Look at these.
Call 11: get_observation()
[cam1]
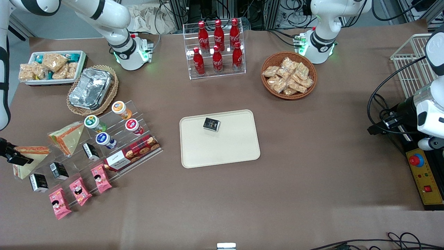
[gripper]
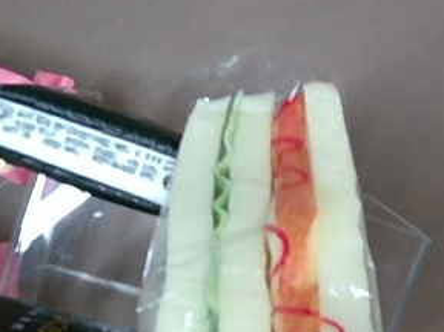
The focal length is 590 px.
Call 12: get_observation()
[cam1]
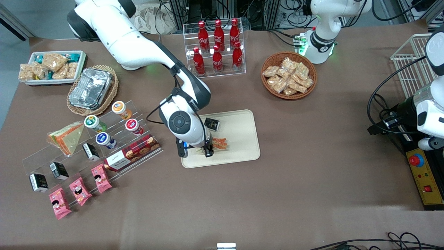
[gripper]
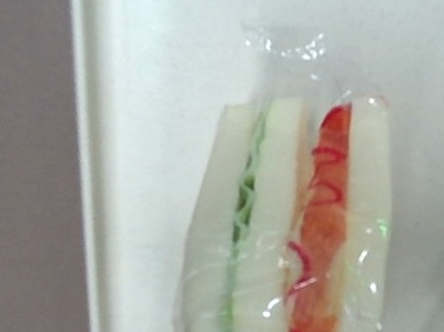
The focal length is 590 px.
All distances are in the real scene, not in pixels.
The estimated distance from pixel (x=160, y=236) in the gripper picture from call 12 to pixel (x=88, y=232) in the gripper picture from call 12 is 3 centimeters.
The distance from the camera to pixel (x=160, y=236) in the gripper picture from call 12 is 24 centimeters.
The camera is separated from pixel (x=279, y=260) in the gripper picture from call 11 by 15 centimeters.
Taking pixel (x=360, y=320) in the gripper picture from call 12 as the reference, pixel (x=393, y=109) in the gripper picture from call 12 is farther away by 9 centimeters.
